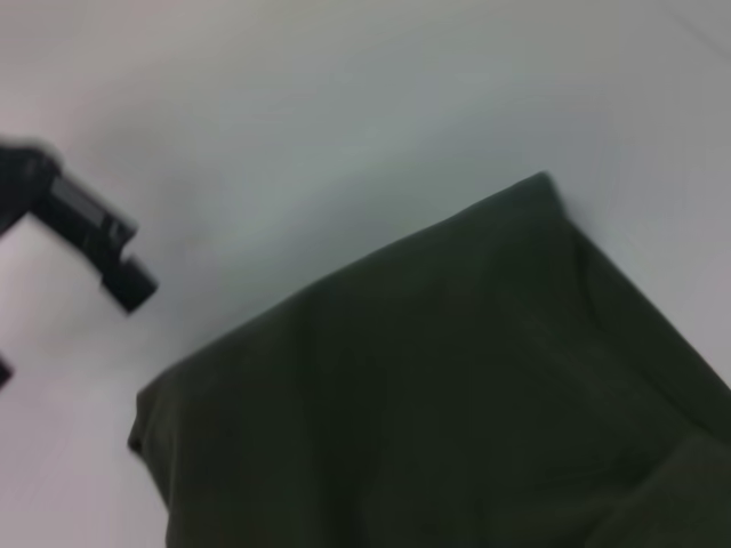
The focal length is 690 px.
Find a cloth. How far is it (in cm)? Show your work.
Pixel: (457, 399)
Endpoints: (182, 361), (704, 361)
Span in the image = 704 - 182 = 522 px
True span ≈ 24.6 cm
Distance from the camera = focal length · true span / span in the image = 690 · 24.6 / 522 = 32.5 cm
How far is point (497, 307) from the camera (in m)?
0.335
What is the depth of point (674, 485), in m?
0.294
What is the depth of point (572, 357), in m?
0.322
